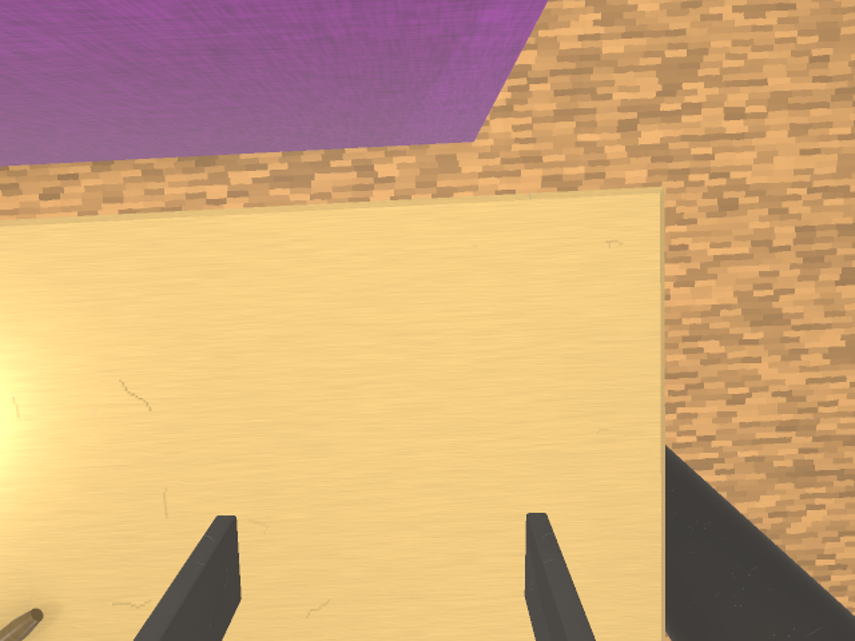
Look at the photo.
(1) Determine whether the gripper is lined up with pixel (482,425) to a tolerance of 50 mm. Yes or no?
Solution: yes
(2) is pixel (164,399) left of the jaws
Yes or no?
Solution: yes
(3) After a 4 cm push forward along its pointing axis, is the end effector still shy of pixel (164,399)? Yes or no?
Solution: yes
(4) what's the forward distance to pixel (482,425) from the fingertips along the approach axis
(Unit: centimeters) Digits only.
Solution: 6.1
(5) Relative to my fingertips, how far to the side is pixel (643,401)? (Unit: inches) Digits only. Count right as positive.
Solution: +3.0
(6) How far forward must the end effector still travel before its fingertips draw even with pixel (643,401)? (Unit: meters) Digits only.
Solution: 0.061
